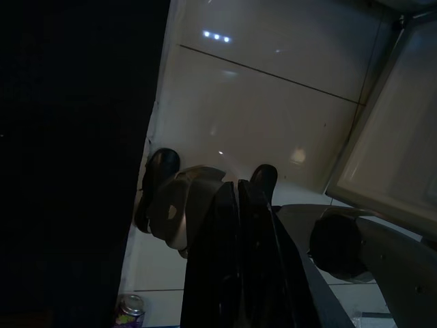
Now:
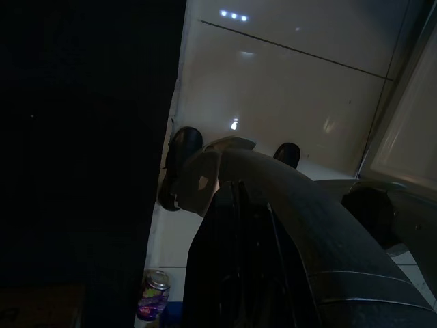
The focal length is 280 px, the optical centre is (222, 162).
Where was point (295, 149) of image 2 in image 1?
[272, 171]
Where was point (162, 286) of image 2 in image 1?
[136, 312]
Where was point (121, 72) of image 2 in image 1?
[98, 94]
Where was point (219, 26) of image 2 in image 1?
[198, 51]
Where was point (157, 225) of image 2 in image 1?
[132, 247]
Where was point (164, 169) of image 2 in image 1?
[141, 190]
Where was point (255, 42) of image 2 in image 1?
[233, 66]
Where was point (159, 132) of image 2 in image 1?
[136, 153]
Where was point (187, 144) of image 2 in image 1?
[164, 166]
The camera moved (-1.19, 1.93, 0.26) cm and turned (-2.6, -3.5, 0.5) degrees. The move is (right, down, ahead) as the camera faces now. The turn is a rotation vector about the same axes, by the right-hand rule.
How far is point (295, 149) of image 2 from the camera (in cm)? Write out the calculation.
Same point in image 1: (272, 171)
Lens distortion: small
With the camera's turn undone = (272, 171) rotated by (2.6, 3.5, -0.5) degrees = (290, 158)
Disparity in y = 158 − 149 = 9 px, too small to triangulate
Depth by eye ≈ 66.6 cm
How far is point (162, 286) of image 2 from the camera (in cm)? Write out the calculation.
Same point in image 1: (136, 312)
Lens distortion: small
With the camera's turn undone = (136, 312) rotated by (2.6, 3.5, -0.5) degrees = (157, 294)
Disparity in y = 294 − 286 = 8 px, too small to triangulate
Depth by eye ≈ 62.9 cm
